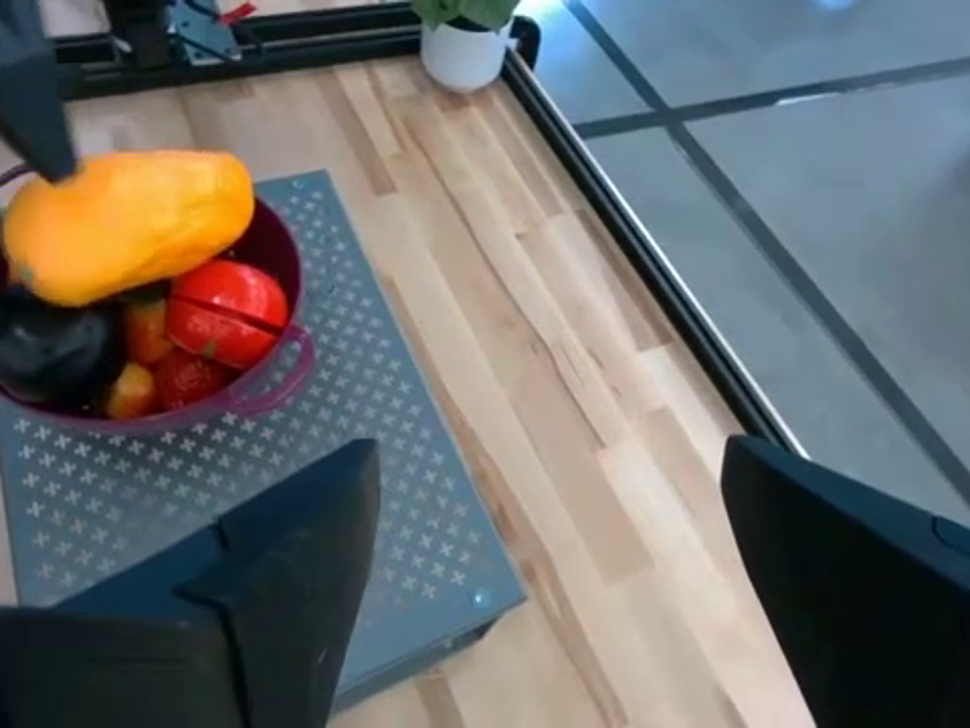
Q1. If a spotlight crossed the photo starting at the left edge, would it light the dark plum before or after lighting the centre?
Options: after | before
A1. before

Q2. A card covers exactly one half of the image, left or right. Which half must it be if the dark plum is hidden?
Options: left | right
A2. left

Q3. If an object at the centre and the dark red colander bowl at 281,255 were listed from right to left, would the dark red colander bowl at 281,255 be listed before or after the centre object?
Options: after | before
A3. after

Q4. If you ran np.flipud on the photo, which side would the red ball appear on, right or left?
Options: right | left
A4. left

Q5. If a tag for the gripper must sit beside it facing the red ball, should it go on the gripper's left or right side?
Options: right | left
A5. left

